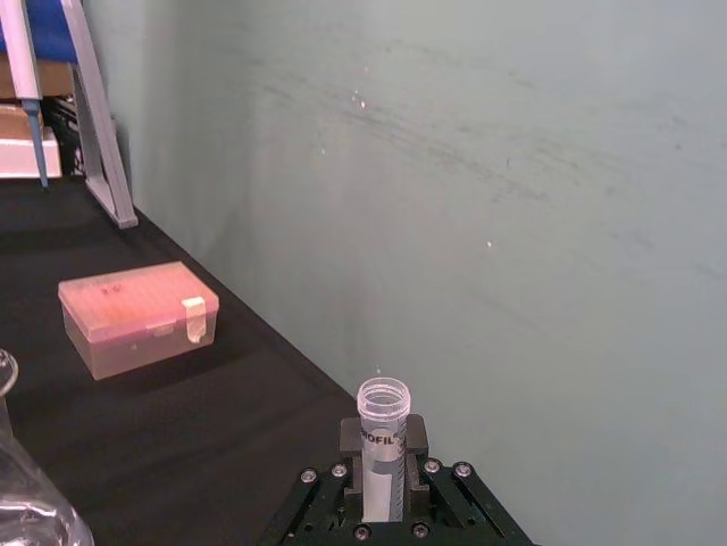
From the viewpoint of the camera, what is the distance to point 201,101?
3.672ft

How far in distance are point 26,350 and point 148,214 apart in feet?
4.035

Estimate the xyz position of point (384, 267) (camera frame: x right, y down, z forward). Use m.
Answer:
(0.041, -0.011, 0.830)

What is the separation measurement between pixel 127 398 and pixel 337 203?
58.0cm

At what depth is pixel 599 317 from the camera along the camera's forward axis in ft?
1.932

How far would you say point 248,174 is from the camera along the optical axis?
1.053m

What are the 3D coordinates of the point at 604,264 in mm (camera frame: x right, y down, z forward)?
(311, -12, 570)

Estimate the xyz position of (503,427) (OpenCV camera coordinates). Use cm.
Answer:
(23.1, 25.0, 72.7)

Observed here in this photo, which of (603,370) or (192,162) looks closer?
(603,370)

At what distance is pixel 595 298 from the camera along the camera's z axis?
586 mm

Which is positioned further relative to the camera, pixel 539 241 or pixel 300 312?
pixel 300 312

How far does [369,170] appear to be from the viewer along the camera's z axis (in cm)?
80.4

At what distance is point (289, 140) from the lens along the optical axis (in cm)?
93.0

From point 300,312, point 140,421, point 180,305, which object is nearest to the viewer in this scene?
point 140,421

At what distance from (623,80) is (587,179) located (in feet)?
0.384

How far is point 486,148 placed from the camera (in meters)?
0.648

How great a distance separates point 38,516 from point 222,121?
983mm

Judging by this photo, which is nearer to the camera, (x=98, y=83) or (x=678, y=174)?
(x=678, y=174)

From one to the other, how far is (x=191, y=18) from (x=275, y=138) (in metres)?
0.416

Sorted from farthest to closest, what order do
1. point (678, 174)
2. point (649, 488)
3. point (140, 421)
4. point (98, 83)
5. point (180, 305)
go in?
point (649, 488)
point (98, 83)
point (678, 174)
point (180, 305)
point (140, 421)

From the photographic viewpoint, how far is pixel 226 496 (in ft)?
1.027

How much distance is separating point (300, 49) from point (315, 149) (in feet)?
0.624

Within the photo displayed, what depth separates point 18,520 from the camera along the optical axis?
243 mm
